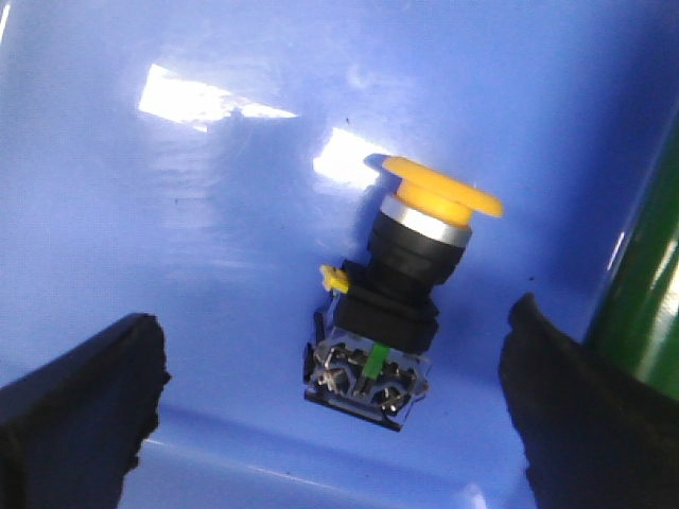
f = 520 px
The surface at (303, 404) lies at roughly 0.184 meters from the camera.
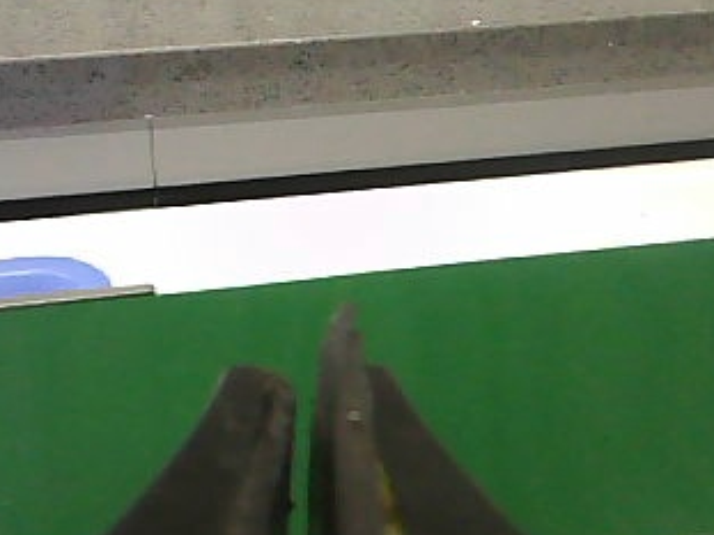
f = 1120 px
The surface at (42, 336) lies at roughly 0.412 meters from the camera.
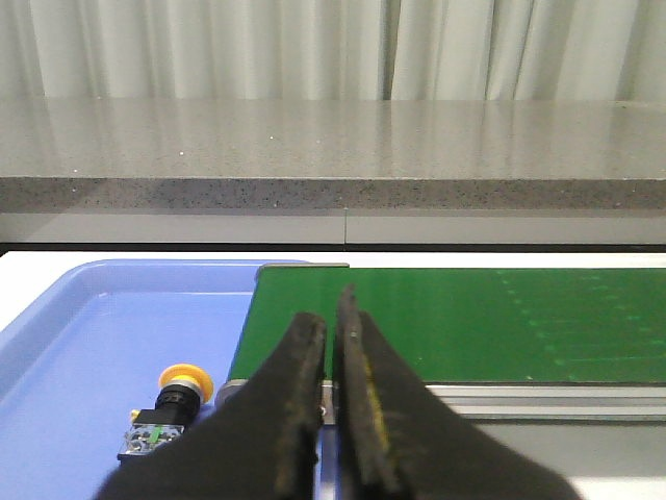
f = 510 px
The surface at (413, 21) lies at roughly 1.065 meters from the camera.
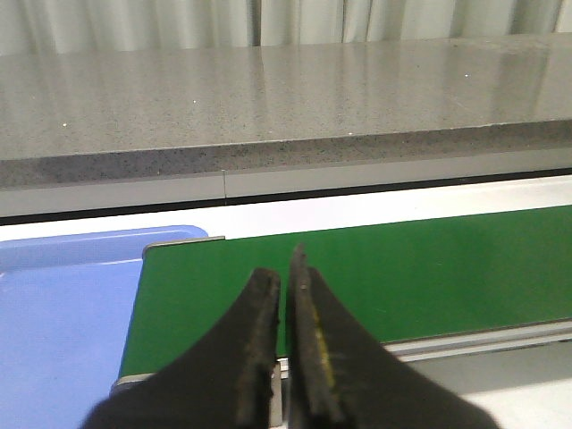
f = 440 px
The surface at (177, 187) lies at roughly 0.603 meters from the camera.
